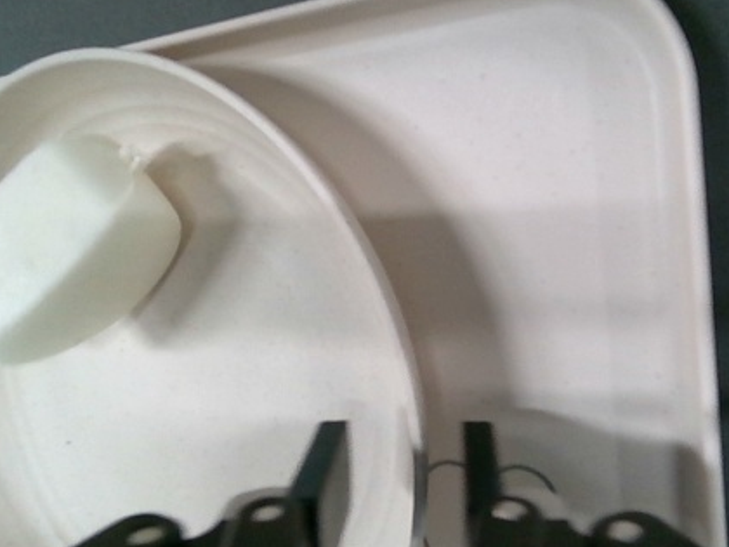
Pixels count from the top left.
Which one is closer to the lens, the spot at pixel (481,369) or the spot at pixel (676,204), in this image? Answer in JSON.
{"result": "spot at pixel (676,204)"}

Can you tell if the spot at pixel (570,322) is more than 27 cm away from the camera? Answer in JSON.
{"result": false}

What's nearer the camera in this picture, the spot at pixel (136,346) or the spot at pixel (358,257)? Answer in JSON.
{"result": "spot at pixel (358,257)"}

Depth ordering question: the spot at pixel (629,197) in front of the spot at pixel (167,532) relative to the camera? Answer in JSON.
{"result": false}

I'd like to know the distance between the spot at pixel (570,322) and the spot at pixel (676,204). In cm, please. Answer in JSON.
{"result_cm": 3.7}

